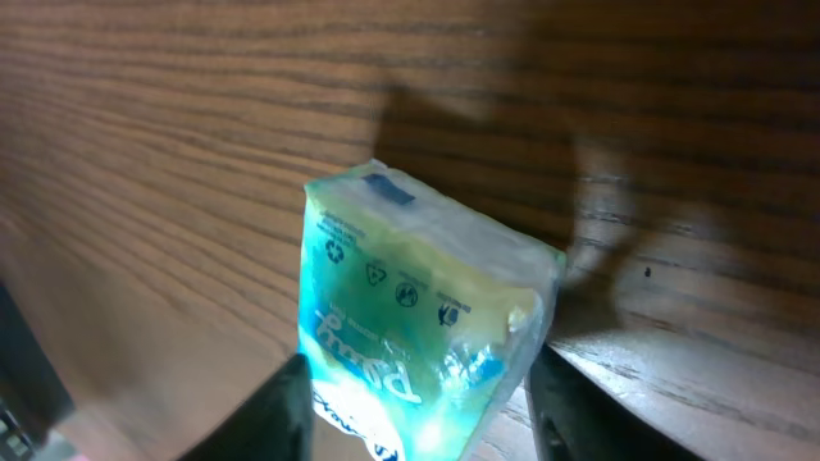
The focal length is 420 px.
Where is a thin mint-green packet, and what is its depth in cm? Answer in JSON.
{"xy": [428, 286], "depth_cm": 7.7}
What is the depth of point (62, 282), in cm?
29.2
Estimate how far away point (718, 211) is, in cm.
7.4
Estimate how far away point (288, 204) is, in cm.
13.2
